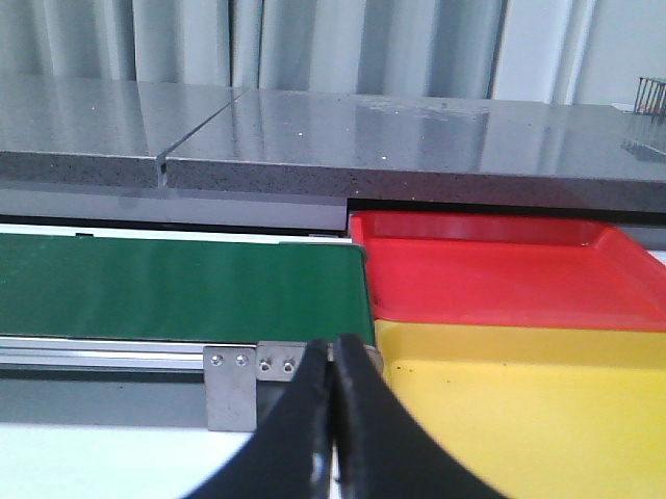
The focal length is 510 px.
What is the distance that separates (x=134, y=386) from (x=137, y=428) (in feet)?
0.15

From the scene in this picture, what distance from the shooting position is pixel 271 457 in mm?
69

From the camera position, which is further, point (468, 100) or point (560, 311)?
point (468, 100)

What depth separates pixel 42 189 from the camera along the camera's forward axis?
2.089 ft

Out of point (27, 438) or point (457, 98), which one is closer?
point (27, 438)

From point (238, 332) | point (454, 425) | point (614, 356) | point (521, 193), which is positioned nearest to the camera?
point (238, 332)

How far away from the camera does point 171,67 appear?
47.09 inches

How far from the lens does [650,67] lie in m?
1.12

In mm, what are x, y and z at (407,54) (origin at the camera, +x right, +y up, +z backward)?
(179, 422, -1187)

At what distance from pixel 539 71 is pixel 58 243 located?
41.77 inches

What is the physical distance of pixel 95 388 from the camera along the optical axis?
382 mm

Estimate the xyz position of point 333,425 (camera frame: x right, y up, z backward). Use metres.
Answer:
(0.001, -0.033, -0.090)

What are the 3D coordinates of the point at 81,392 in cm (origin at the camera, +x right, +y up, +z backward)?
(-18.1, -11.3, -37.7)

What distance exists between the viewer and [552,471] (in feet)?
1.06

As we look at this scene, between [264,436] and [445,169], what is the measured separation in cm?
56.5

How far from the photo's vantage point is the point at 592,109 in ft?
3.54

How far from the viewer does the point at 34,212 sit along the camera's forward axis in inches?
25.73

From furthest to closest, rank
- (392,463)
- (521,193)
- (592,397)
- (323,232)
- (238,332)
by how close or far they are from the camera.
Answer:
(323,232)
(521,193)
(592,397)
(238,332)
(392,463)

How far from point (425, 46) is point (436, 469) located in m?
1.21

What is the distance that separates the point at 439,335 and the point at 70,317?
0.900 ft

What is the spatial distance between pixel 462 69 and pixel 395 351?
0.95 m

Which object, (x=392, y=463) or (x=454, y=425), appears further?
(x=454, y=425)

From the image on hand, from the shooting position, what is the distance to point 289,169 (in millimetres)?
608
